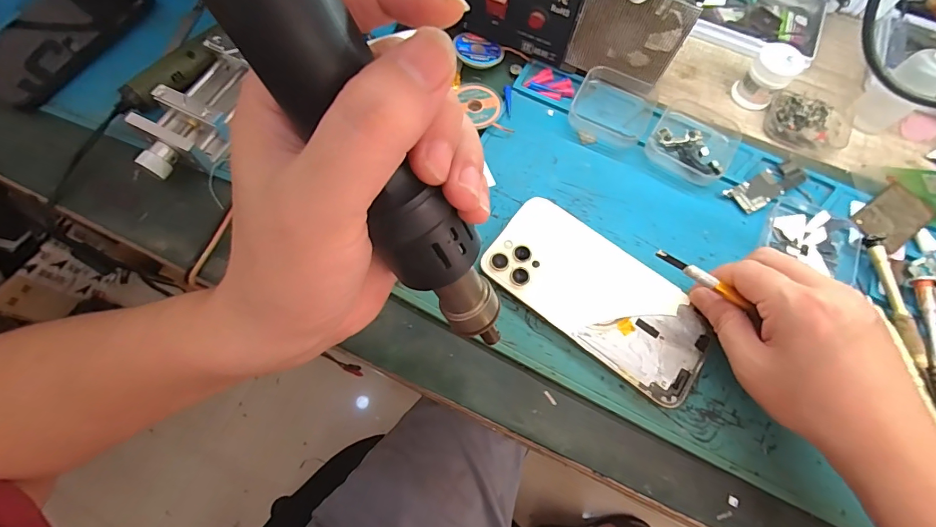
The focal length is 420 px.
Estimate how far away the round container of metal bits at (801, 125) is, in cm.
35.8
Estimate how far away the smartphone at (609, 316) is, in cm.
29.3
